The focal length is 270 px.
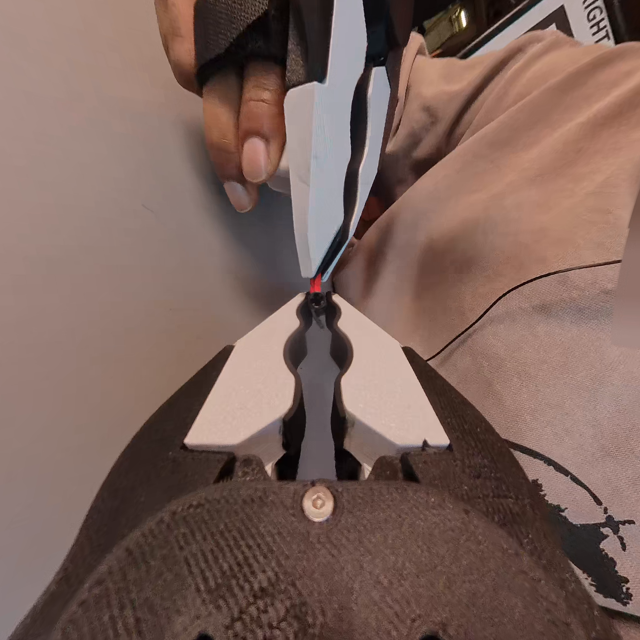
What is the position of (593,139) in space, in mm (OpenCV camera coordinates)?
(209, -138, 205)

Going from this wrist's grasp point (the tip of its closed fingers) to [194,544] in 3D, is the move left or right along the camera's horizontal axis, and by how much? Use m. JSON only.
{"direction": "left", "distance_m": 0.021}

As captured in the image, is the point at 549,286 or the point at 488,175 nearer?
the point at 549,286

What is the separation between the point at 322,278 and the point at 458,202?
7.47 inches

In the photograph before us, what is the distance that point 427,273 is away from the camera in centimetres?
23.5

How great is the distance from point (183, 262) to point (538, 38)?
374 millimetres

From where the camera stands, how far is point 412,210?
0.261m

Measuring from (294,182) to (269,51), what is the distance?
0.132ft

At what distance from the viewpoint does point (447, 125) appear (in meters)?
0.284

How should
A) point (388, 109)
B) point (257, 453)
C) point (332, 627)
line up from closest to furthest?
point (332, 627) → point (257, 453) → point (388, 109)

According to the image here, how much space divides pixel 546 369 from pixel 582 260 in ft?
0.256

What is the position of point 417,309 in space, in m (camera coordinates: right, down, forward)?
(0.083, -0.009, 0.230)

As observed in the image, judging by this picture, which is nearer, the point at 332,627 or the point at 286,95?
the point at 332,627

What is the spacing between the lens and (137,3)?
174 mm

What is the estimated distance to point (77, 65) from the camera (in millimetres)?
130

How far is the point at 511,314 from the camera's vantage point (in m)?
0.194

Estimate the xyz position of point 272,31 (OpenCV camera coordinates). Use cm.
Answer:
(-1.5, -9.3, 8.7)

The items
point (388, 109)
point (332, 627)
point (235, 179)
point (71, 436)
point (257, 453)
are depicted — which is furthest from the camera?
point (388, 109)

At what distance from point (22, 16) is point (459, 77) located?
0.336 m

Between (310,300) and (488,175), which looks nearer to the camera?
(310,300)

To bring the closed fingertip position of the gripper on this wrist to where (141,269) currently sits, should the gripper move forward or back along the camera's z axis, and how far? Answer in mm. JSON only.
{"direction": "back", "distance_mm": 28}

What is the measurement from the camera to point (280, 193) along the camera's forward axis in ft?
0.788

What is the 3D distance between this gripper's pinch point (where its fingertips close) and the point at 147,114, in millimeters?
143

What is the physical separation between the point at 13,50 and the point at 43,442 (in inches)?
6.18

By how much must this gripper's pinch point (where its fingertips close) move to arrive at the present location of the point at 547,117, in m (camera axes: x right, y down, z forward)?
(0.192, -0.156, 0.074)

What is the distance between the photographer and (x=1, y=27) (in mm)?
110

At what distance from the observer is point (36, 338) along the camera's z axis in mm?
90
